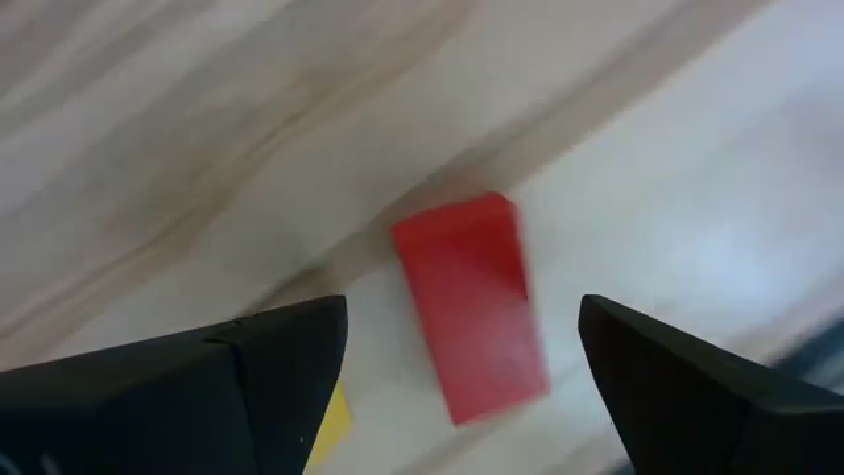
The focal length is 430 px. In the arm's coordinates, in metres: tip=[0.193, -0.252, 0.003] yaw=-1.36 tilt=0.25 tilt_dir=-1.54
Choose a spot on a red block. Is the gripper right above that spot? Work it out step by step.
Red block: pixel (474, 306)
Going straight down, the gripper lands at: (458, 304)
Error right in the image ≈ 0.005 m
Error up in the image ≈ -0.001 m
Image right, in the arm's axes = (cos(yaw), sin(yaw)) = (cos(-1.36), sin(-1.36)) = (0.209, -0.978)
Image up, in the arm's axes = (-sin(yaw), cos(yaw)) = (0.978, 0.209)
Move = error right · image right + error up · image up = 0.005 · (0.209, -0.978) + (-0.001) · (0.978, 0.209) = (0.000, -0.005) m
New position = tip + move = (0.193, -0.252) + (0.000, -0.005) = (0.193, -0.257) m
Distance to move = √(0.000² + (-0.005)²) = 0.005 m
Lined up (within 0.02 m)? 0.005 < 0.02, so yes
